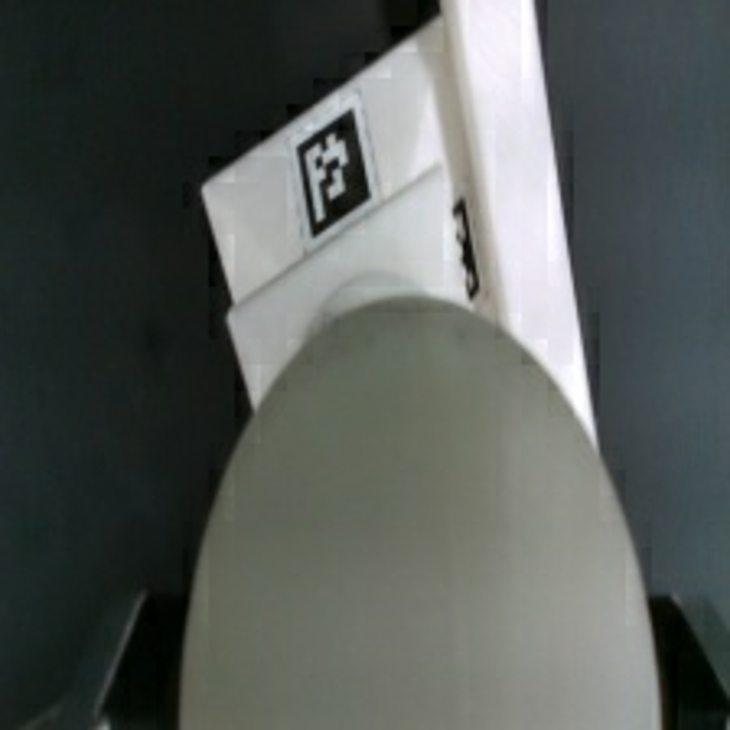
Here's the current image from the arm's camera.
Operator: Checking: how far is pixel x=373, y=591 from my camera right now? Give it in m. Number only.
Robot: 0.066
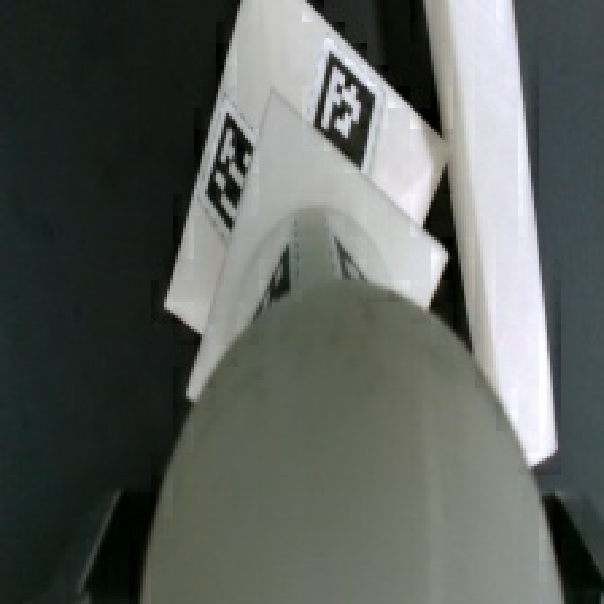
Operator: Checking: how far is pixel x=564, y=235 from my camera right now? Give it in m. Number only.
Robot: 0.186
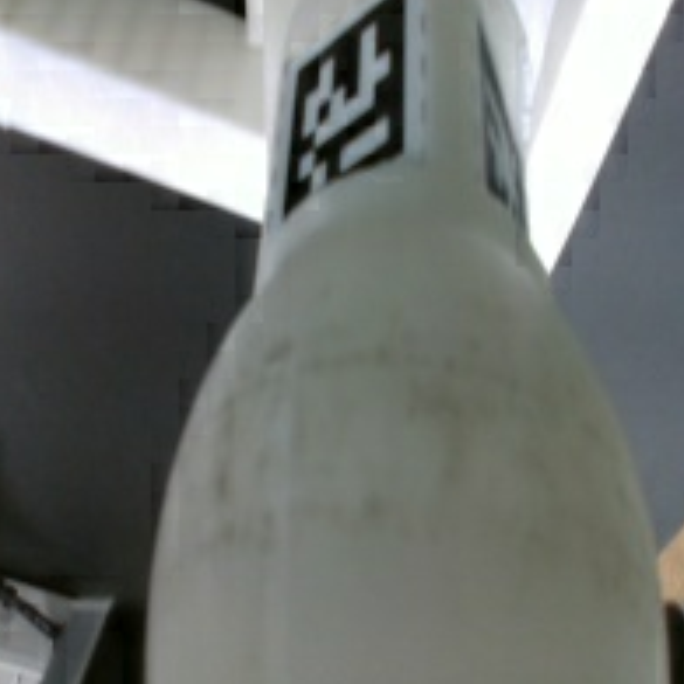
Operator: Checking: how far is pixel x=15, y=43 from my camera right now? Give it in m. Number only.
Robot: 0.157
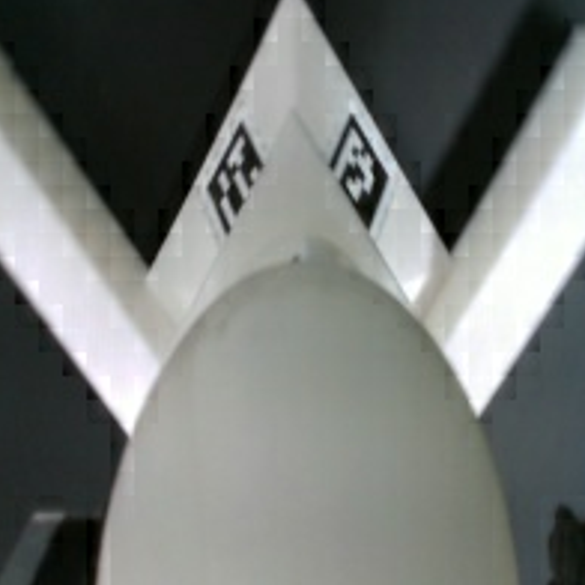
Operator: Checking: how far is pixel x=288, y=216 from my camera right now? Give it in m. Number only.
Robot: 0.125
